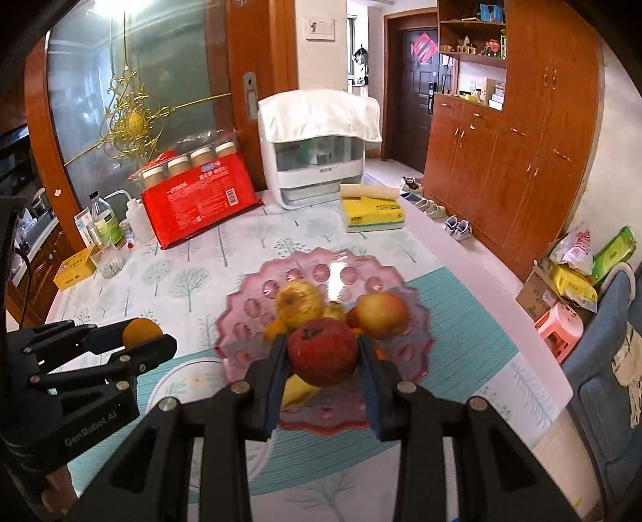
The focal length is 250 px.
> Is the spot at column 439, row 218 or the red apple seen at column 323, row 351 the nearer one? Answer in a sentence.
Comparing how far the spot at column 439, row 218 and the red apple seen at column 323, row 351 are from the camera, the nearer is the red apple seen at column 323, row 351.
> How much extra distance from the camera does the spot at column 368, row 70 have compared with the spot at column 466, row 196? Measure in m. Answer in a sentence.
Along the depth axis, the spot at column 368, row 70 lies beyond the spot at column 466, row 196 by 0.638 metres.
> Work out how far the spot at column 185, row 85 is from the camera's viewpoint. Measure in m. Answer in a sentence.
Looking through the camera, the spot at column 185, row 85 is about 0.457 metres away.
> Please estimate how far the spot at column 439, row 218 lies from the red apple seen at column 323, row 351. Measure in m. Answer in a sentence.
Between the spot at column 439, row 218 and the red apple seen at column 323, row 351, the distance is 2.210 metres.
